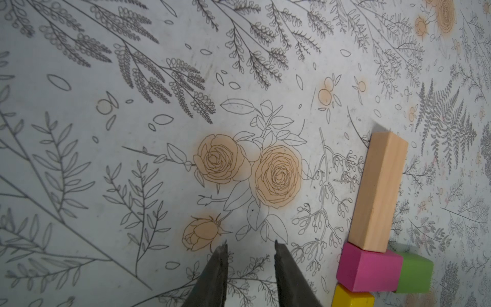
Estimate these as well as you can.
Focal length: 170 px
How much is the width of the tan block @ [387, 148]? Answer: Edge to edge, the tan block @ [387, 148] spans 3 centimeters.
